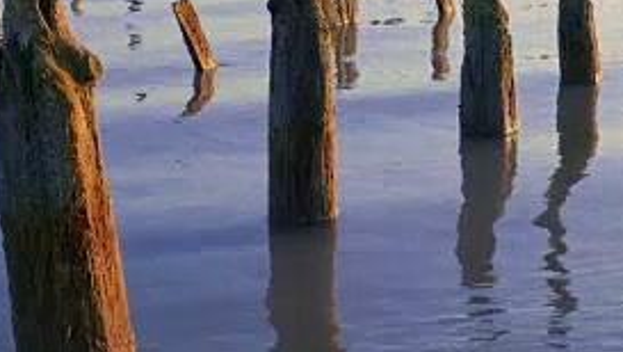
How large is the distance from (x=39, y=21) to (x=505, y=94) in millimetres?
5587

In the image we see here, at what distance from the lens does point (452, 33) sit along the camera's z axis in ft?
58.7

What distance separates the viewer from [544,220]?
822cm

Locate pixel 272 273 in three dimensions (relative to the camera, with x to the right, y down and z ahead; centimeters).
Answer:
(-17, 44, 720)

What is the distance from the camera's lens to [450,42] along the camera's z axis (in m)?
17.0

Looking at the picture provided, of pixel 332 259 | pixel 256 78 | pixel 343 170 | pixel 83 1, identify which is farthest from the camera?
pixel 83 1

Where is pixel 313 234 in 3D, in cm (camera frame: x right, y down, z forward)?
(1, 29, 786)

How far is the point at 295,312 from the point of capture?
6.59m

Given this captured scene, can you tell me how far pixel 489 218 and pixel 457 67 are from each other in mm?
6672

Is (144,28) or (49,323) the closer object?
(49,323)

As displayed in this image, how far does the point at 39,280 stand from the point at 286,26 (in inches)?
100

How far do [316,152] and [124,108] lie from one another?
517 centimetres

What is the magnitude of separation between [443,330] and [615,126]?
17.5 ft

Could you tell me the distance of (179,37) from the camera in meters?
17.8

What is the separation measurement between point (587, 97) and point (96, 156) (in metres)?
7.58

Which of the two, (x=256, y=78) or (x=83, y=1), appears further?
(x=83, y=1)

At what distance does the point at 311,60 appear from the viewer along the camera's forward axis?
24.5ft

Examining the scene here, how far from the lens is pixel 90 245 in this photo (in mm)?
5323

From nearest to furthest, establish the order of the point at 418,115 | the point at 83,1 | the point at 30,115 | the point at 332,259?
the point at 30,115 → the point at 332,259 → the point at 418,115 → the point at 83,1

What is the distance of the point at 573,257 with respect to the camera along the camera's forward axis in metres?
7.33

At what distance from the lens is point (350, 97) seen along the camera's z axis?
12975mm

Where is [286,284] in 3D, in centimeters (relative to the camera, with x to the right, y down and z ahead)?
(-11, 48, 700)
